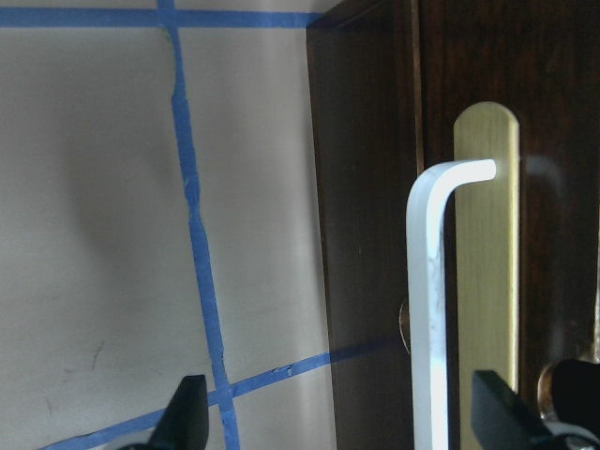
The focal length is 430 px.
Estimate, in the real 3D scene, the distance from the pale bent handle near x=433, y=310 to the surface at x=57, y=139. Measure in centimetres. Digits only.
21.3
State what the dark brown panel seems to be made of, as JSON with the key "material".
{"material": "wood"}
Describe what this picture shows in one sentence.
A gripper with dark fingers is near a dark wooden piece fitted with a pale bent handle on a brass-coloured plate, beside a light surface marked with blue lines.
Work out how far the pale bent handle near x=433, y=310 is from the camera's viewpoint. Measure in centimetres. Digits only.
15.9
What distance is the surface at x=7, y=48 from the camera at, in centimetres? Digits only.
22.3
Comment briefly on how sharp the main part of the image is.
Fairly sharp, slightly soft
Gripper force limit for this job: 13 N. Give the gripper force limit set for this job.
13 N
